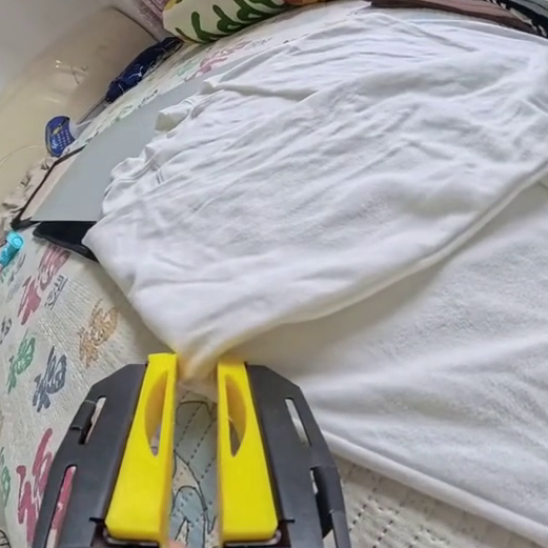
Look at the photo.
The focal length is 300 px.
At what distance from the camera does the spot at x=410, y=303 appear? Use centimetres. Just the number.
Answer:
23.9
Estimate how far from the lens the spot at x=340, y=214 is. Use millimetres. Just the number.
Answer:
305
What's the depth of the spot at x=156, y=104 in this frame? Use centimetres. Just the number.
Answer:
109.6
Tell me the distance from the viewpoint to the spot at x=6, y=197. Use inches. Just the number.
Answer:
74.8
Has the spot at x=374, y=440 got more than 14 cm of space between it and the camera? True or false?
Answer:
true
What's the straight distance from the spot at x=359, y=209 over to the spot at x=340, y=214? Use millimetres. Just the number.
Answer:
19
